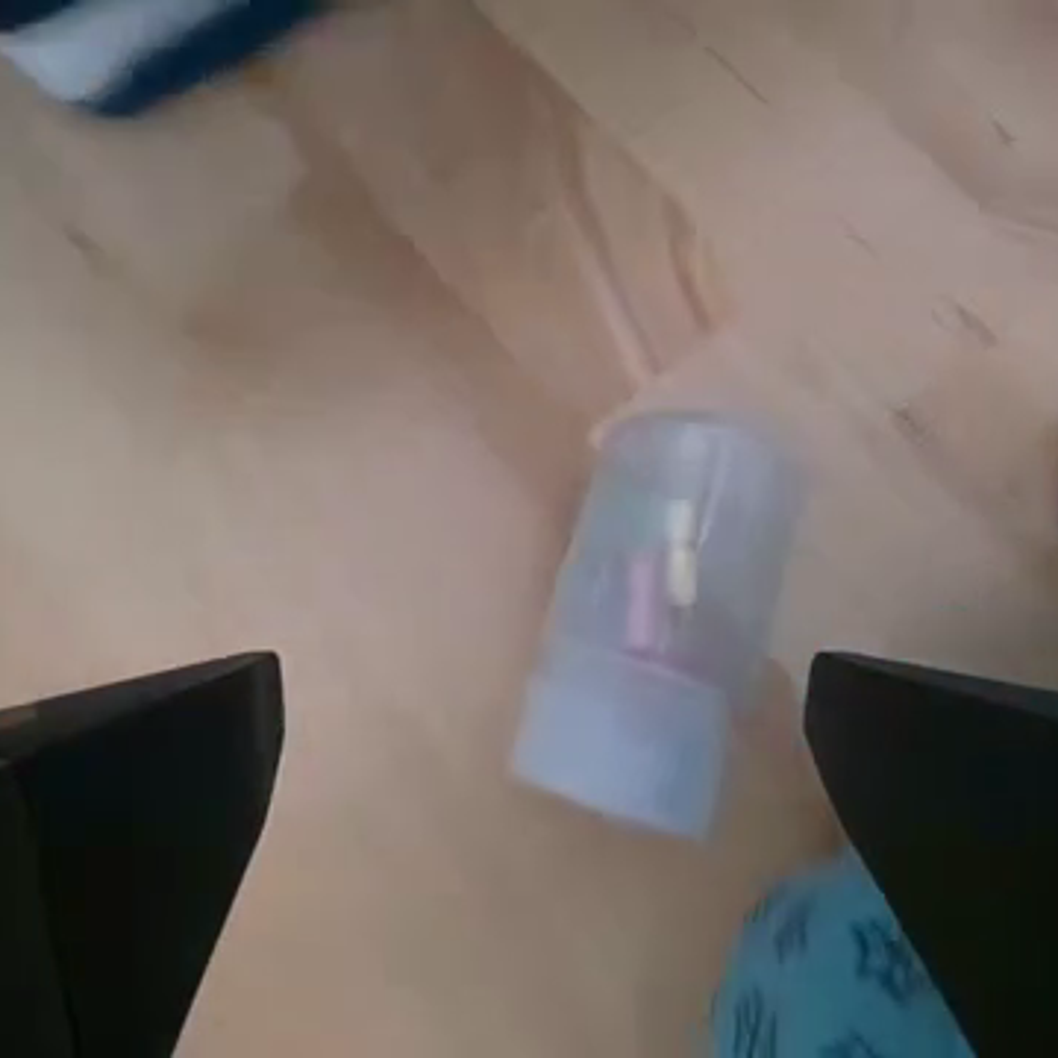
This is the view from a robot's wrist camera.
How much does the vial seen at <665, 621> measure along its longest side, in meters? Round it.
0.07 m

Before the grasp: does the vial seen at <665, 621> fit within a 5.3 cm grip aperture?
Yes

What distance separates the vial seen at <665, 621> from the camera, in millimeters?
164 mm

